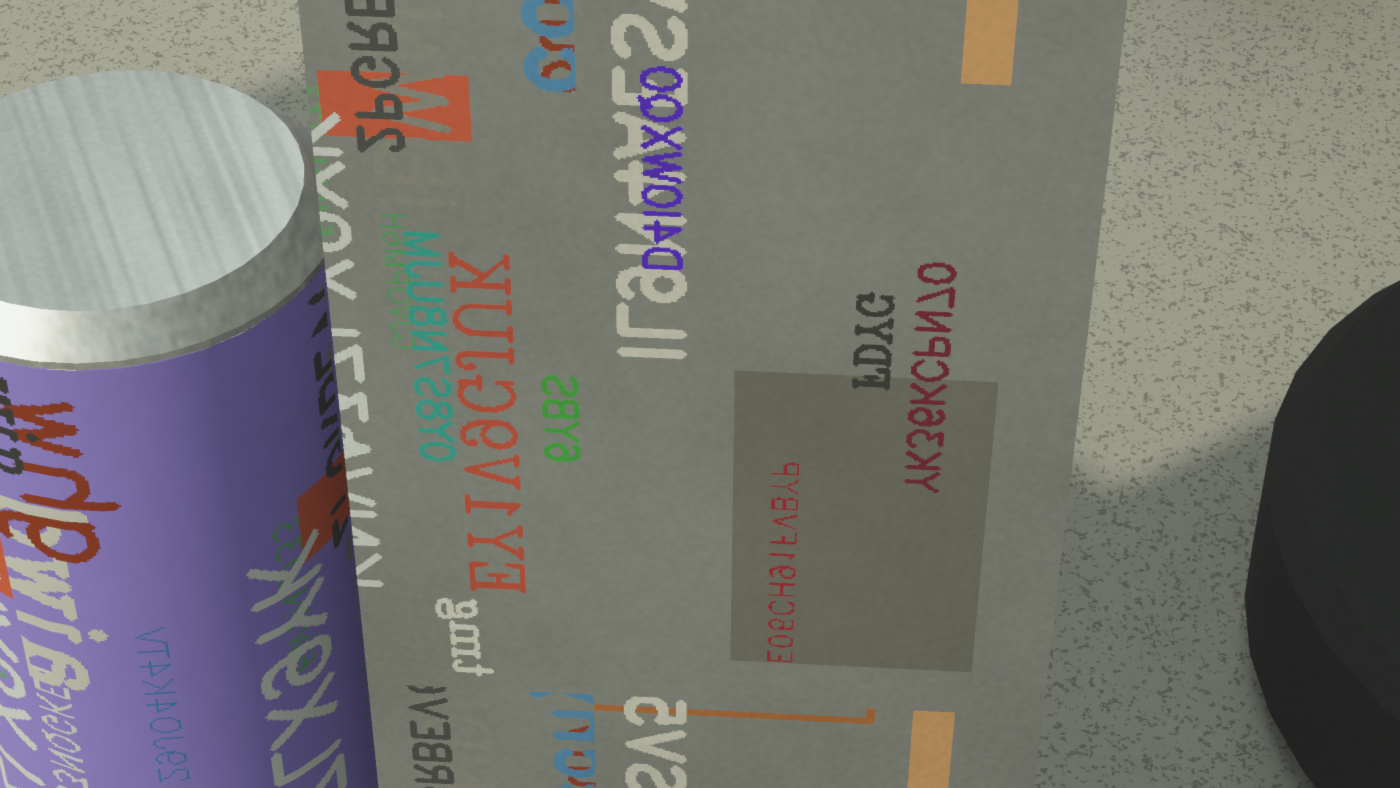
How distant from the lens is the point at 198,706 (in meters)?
0.360

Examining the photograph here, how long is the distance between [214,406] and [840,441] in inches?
3.04

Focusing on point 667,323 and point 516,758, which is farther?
point 516,758

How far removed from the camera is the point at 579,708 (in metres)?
0.324

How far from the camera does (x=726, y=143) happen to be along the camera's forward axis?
272mm

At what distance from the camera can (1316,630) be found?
1.415 feet

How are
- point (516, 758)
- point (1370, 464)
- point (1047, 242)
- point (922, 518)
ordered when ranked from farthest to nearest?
point (1370, 464)
point (516, 758)
point (922, 518)
point (1047, 242)

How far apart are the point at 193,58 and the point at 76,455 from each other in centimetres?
27.0

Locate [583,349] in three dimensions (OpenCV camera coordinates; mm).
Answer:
(-11, -4, 289)

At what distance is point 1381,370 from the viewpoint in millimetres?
467

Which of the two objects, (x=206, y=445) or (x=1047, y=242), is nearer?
(x=1047, y=242)

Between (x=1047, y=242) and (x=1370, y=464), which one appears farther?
(x=1370, y=464)

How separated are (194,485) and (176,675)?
30 mm

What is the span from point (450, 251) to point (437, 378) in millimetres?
16

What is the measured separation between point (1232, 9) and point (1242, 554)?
0.520ft

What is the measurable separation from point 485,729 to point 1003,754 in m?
0.057

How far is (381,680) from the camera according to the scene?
1.059ft

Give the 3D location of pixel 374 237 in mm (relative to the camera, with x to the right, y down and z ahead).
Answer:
(-31, -15, 282)

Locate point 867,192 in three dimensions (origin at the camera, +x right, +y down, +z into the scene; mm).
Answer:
(15, -19, 275)

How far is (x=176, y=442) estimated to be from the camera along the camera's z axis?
1.090 feet

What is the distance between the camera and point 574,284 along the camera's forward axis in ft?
0.932

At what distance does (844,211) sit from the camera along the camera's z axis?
276 millimetres

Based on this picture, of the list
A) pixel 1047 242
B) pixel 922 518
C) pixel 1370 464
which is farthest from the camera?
pixel 1370 464
